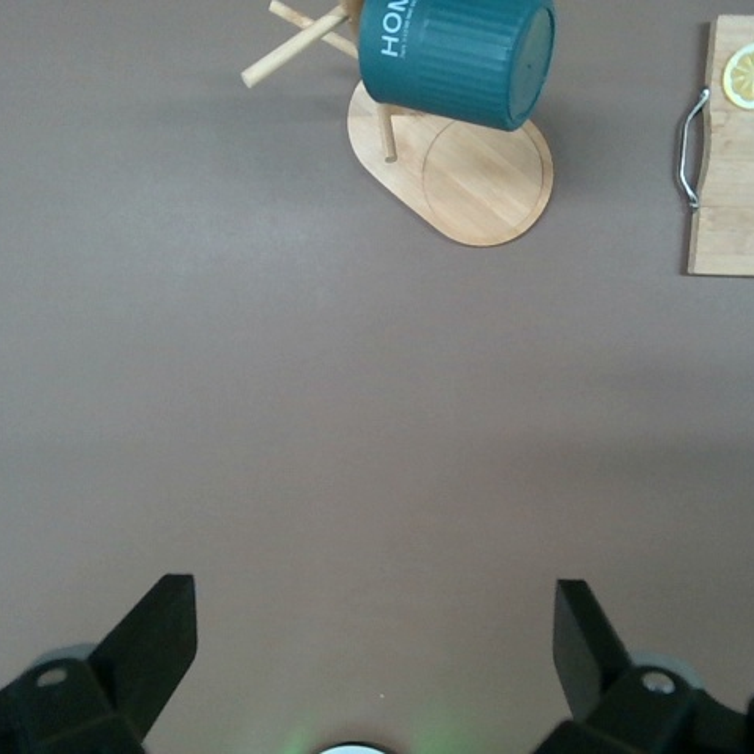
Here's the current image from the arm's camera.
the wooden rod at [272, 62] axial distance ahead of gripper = 22.9 cm.
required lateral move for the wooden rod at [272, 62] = Left.
